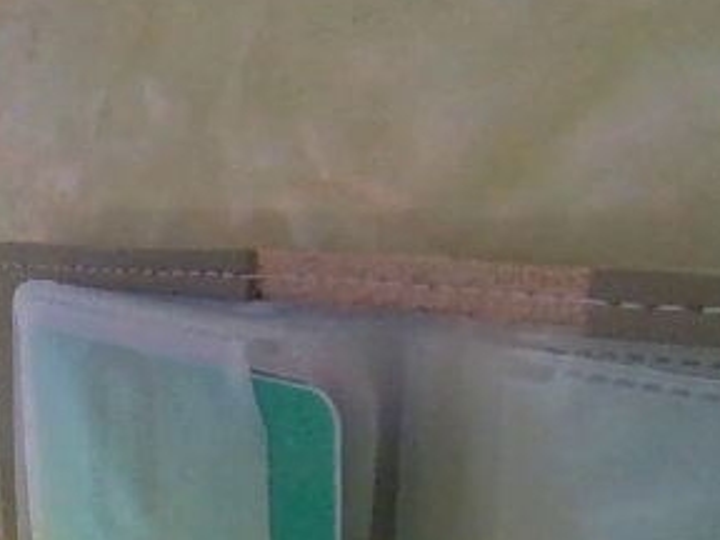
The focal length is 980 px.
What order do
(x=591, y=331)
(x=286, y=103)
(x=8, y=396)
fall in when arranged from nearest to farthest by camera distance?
(x=591, y=331) → (x=286, y=103) → (x=8, y=396)

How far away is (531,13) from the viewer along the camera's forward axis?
9.2 cm

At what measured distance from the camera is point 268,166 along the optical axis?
0.376ft

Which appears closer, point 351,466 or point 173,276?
point 351,466

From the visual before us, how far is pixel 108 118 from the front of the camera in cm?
13.6

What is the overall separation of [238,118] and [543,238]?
44 mm

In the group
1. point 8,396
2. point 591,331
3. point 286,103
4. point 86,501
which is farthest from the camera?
point 8,396

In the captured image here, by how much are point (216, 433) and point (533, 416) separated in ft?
0.13

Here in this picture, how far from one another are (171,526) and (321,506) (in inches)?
1.13

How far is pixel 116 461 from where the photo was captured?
0.13 m

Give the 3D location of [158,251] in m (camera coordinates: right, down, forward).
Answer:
(-0.027, -0.002, 0.129)

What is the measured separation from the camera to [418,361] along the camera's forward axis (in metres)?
0.10

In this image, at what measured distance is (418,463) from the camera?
9.9 centimetres

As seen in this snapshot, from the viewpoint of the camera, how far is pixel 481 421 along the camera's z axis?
0.09 meters

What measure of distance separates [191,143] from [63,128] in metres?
0.03

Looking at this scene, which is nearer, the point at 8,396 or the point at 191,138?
the point at 191,138

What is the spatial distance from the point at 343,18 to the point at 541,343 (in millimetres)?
42

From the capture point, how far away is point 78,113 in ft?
0.46

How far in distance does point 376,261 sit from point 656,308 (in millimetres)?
31

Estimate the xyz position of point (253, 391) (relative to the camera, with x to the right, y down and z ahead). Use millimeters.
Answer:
(-12, 13, 106)

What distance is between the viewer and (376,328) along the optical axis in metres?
0.10

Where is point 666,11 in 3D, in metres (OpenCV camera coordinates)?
(0.025, -0.021, 0.083)

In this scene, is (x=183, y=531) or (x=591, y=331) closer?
(x=591, y=331)
